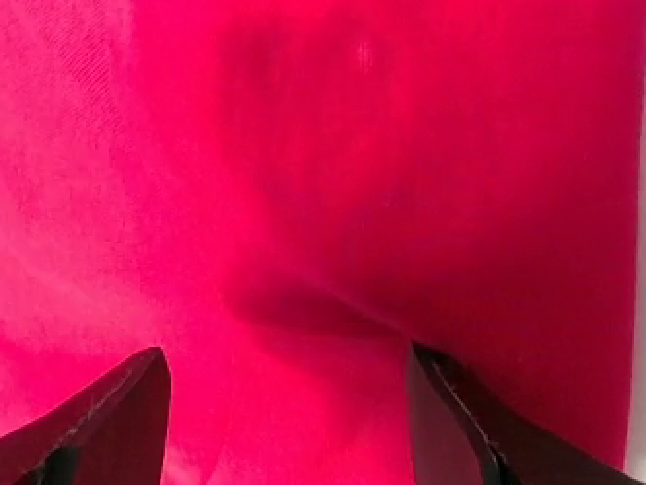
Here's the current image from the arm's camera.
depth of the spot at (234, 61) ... 14.3 cm
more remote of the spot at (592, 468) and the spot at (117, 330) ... The spot at (117, 330)
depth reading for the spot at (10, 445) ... 9.4 cm
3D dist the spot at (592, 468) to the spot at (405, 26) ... 7.3 cm
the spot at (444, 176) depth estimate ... 12.7 cm
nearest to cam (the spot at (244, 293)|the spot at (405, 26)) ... The spot at (405, 26)
